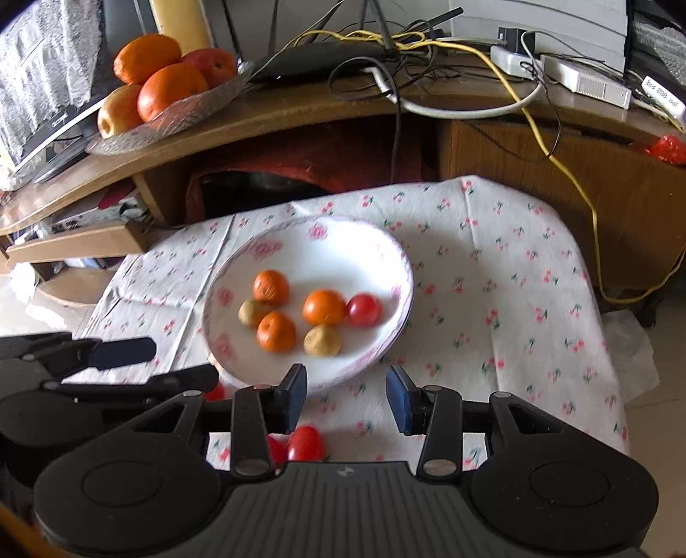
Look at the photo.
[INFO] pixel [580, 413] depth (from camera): 18.4 centimeters.
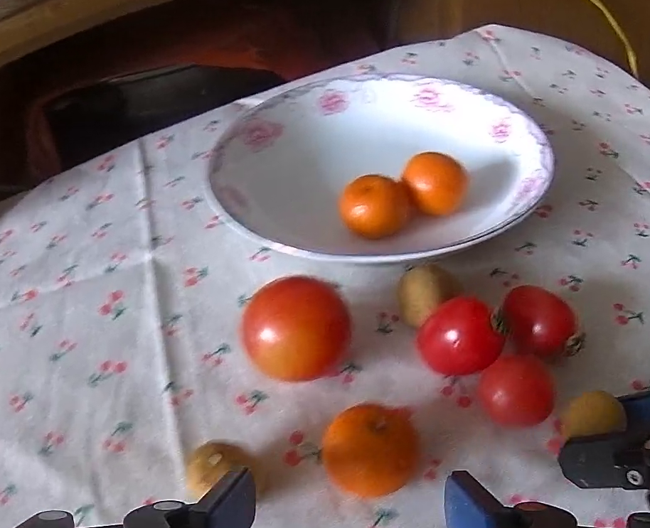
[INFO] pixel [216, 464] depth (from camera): 16.6 centimeters.
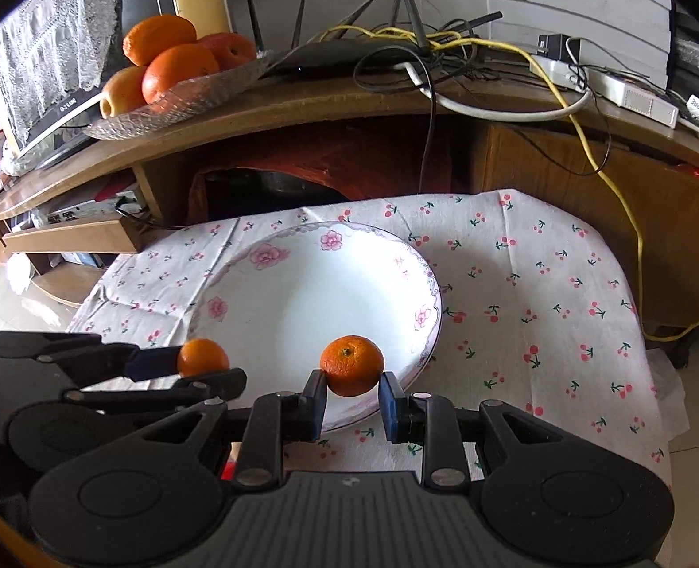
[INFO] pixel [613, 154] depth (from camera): 22.3 centimeters.
